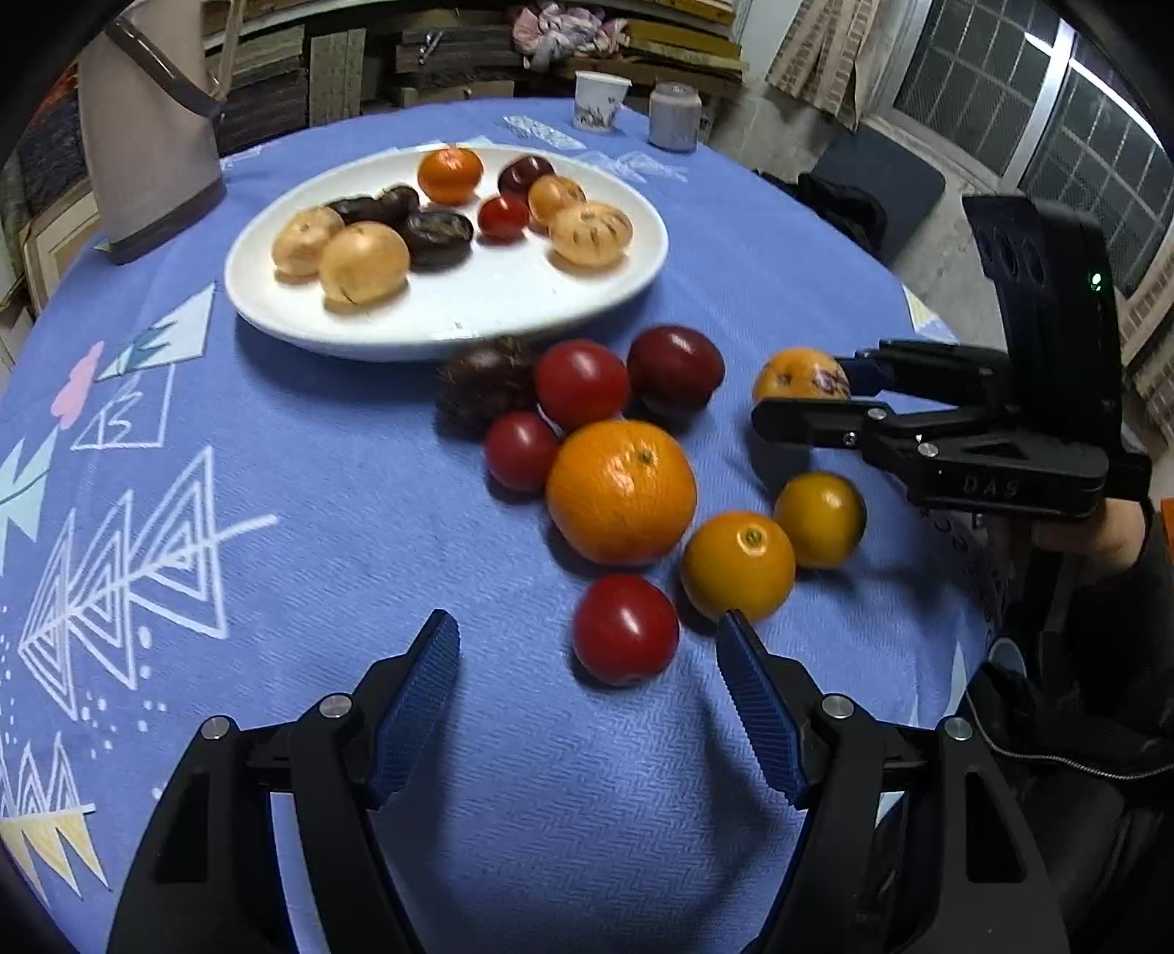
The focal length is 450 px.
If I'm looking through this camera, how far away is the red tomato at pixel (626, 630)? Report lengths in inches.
Approximately 4.6 inches.
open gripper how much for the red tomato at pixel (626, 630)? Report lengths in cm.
Approximately 3.0 centimetres.
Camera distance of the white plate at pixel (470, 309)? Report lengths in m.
Approximately 0.200 metres.
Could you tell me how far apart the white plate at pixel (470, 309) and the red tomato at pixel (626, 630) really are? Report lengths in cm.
Approximately 16.6 centimetres.
